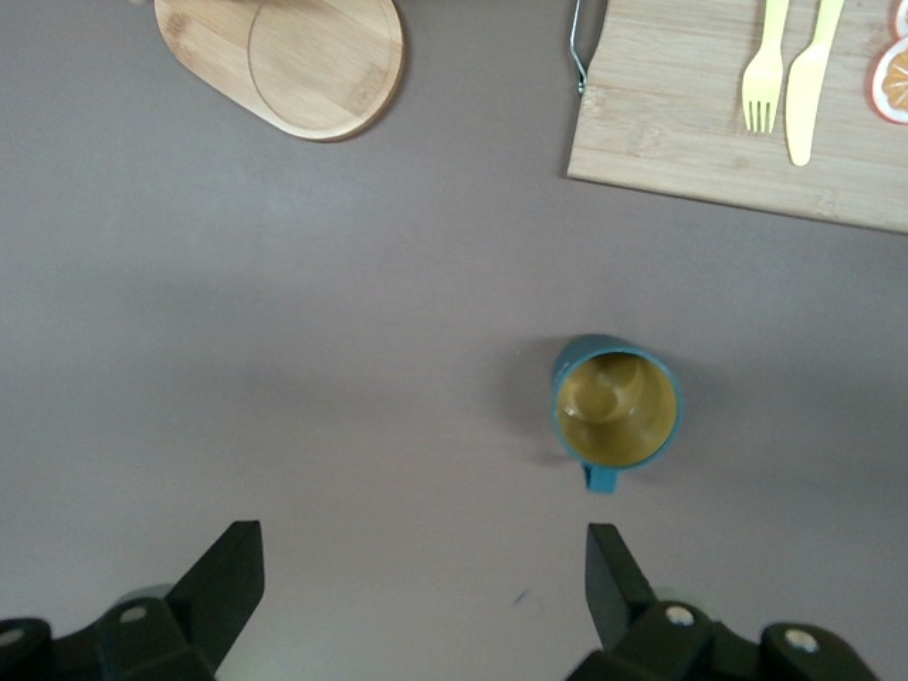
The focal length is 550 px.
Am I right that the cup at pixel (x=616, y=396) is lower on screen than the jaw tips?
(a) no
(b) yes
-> a
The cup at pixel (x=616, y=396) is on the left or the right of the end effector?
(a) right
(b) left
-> a
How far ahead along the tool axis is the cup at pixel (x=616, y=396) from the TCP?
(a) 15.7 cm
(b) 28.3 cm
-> b
